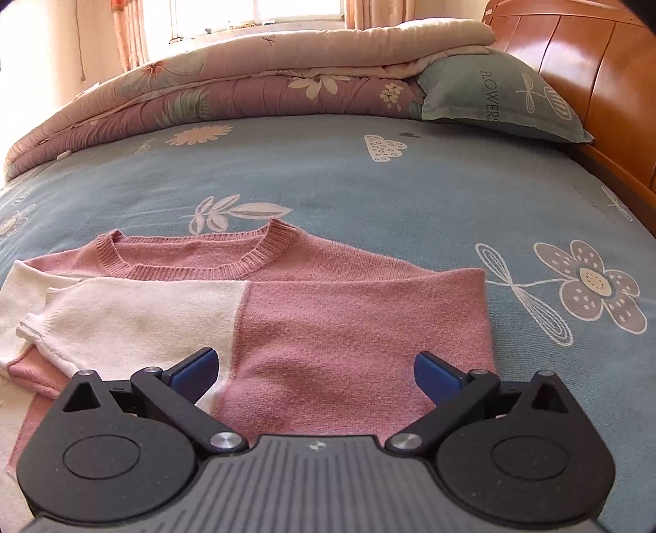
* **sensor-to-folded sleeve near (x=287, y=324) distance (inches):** 7.1
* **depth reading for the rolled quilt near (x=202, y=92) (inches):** 25.2
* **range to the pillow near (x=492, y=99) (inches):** 18.6
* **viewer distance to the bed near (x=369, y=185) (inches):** 13.9
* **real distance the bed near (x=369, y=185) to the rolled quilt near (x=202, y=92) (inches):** 23.3
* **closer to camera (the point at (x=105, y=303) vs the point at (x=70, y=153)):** point at (x=105, y=303)
